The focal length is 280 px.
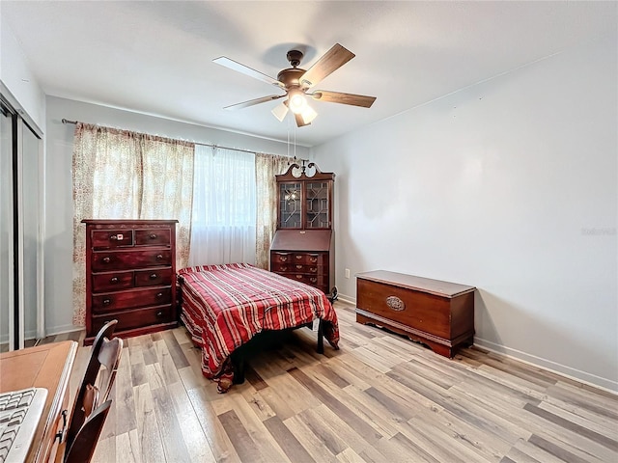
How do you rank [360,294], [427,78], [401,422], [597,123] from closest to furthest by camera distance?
[401,422] < [597,123] < [427,78] < [360,294]

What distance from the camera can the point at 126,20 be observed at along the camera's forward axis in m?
1.84

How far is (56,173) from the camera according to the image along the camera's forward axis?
2.99 meters

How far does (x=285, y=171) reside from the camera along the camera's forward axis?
4.55m

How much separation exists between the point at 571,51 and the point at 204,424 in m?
3.69

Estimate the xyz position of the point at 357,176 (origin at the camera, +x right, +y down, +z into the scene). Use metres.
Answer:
(0.71, -0.81, 4.09)

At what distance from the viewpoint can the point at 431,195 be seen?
313 centimetres

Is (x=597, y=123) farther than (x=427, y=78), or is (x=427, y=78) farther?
(x=427, y=78)

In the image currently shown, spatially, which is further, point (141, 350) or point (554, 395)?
point (141, 350)

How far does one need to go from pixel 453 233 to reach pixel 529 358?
1249 mm

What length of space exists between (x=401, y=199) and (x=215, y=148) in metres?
2.58

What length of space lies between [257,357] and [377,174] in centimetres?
267

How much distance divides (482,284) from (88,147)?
4.36m

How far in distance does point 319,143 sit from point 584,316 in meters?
3.89

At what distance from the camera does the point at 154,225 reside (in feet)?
10.0

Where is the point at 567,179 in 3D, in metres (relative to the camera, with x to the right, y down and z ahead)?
(2.02, -0.40, 2.20)

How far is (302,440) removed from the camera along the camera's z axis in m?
1.59

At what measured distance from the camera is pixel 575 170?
2162mm

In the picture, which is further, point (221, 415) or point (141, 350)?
point (141, 350)

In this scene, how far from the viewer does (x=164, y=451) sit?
1.50 meters

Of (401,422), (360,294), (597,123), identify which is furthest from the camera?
(360,294)

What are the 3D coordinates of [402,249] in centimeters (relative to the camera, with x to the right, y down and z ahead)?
(115, 22, 347)

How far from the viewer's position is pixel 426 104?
3.14 meters
